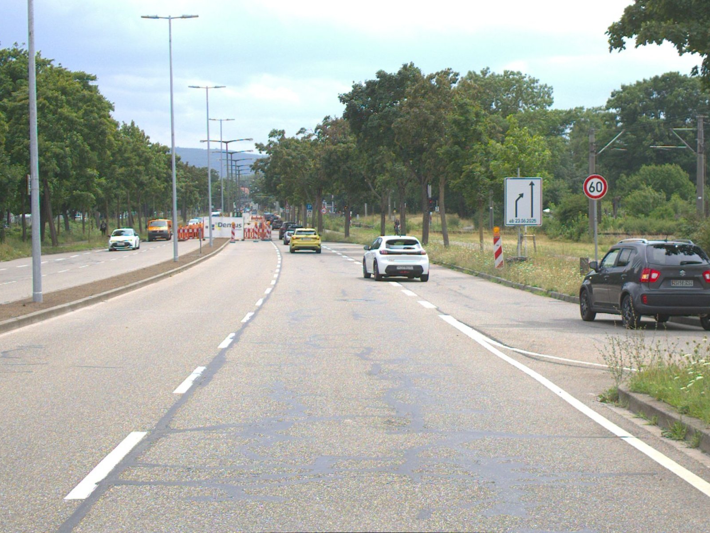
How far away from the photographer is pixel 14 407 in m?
13.5

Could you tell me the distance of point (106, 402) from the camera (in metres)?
13.8

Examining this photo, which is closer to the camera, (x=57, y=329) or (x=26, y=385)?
(x=26, y=385)

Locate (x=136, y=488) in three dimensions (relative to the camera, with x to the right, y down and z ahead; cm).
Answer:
(-131, 132, 914)

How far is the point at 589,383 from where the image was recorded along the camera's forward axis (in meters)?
15.6

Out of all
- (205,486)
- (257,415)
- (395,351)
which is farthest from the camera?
(395,351)

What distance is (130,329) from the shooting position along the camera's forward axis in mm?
23879

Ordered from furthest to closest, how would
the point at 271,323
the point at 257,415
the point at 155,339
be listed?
the point at 271,323, the point at 155,339, the point at 257,415

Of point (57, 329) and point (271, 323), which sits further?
point (271, 323)

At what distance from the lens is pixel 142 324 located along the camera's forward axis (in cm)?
2514

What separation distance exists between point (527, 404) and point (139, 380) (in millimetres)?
4318

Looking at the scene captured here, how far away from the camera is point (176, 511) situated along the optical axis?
27.5ft

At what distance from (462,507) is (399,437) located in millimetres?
2915

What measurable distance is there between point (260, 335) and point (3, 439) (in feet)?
38.6

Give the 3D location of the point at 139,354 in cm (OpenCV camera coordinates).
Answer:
(-272, 110, 1922)

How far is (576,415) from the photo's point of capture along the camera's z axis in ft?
42.6

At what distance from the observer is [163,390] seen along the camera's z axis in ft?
48.8

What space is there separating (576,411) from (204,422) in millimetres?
3345

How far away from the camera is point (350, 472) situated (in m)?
9.82

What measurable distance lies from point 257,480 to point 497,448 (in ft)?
7.24

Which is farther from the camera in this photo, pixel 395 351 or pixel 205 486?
pixel 395 351

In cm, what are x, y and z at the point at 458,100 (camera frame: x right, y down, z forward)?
(511, -820, 7546)

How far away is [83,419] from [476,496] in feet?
15.0
